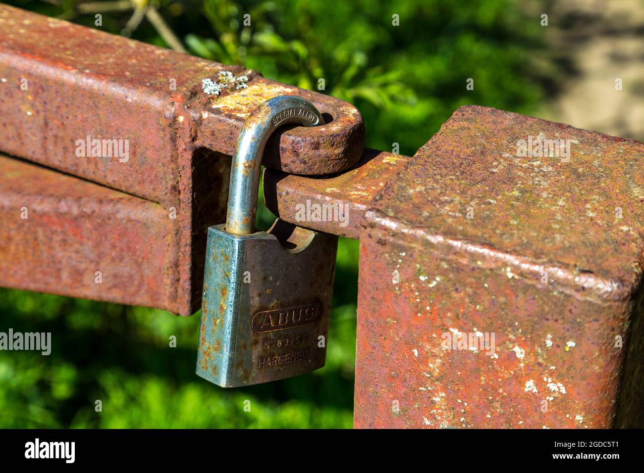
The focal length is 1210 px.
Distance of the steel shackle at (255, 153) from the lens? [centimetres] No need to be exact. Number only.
36
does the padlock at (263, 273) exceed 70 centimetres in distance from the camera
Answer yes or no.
no
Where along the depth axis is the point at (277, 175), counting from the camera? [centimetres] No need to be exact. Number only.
38
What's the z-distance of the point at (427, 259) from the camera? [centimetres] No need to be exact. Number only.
34
